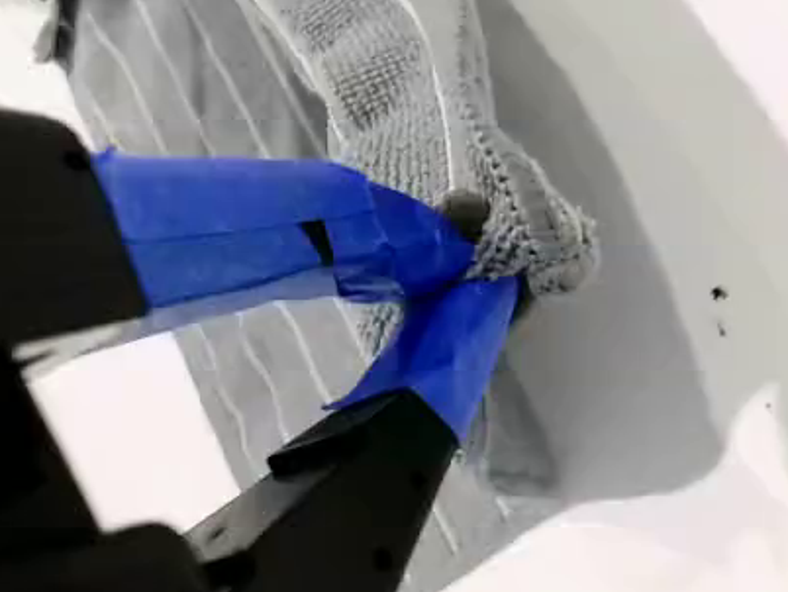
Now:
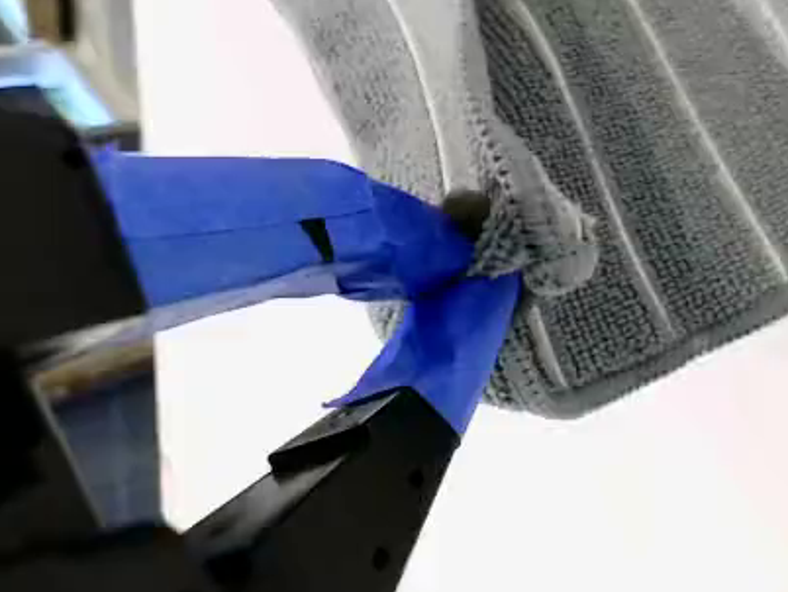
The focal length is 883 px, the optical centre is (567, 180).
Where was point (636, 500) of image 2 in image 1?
out of view
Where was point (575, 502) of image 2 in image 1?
out of view
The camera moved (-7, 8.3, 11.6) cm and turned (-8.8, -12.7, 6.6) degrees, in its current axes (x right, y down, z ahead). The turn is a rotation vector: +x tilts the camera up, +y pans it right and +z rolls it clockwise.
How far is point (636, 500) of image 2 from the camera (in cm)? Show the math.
Same point in image 1: out of view, so can't triangulate
Depth ≈ 26.8 cm
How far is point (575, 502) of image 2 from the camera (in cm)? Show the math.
Same point in image 1: out of view, so can't triangulate
Depth ≈ 29.1 cm
